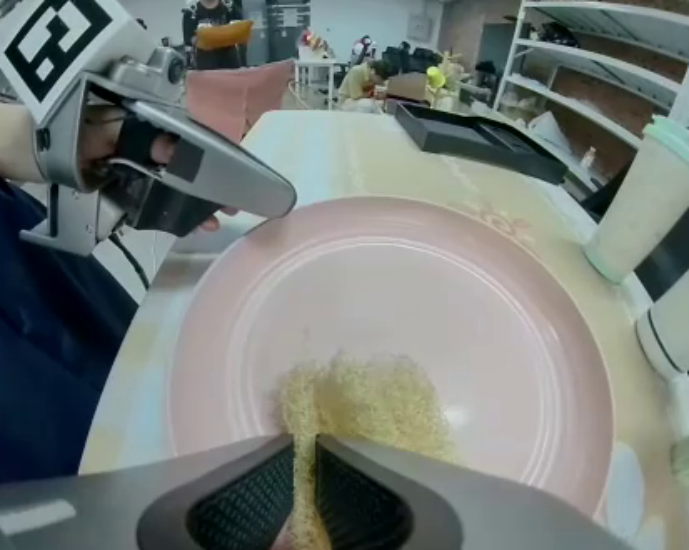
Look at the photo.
camera range to pixel column 229, row 269: 141 mm
line length pixel column 279, row 414 to pixel column 221, row 455: 42 mm
additional distance pixel column 279, row 414 beyond pixel column 337, row 447: 22 mm
more distant of pixel column 124, row 159 / pixel column 464, row 347: pixel column 464, row 347
